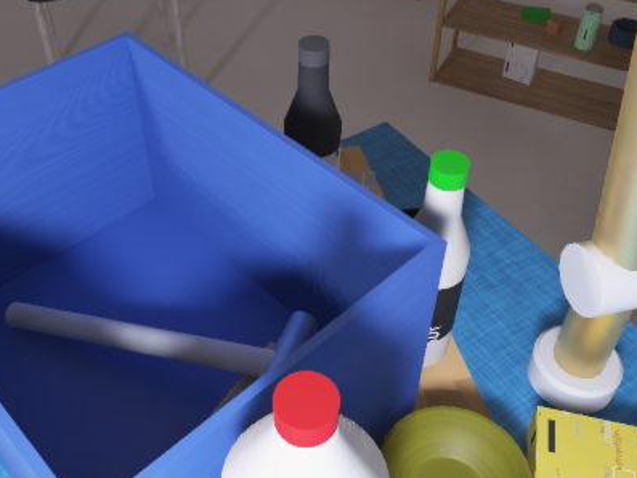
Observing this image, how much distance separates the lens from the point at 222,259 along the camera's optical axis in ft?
2.649

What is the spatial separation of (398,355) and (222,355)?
0.519ft

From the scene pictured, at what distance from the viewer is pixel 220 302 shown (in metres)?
0.766

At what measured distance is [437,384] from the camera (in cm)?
70.7

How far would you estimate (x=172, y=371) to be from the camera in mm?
707

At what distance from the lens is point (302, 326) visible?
65.6cm

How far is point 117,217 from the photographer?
33.27 inches

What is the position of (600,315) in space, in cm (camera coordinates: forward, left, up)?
(59.2, -22.2, -5.9)

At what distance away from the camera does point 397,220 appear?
0.549 meters

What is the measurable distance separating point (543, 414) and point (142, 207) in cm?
49.0

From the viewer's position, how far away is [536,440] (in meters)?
0.625

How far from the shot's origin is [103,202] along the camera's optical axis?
0.816m

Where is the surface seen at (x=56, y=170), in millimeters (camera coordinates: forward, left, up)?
(745, 266, 70)

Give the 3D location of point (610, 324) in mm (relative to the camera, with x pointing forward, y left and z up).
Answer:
(618, -239, -70)
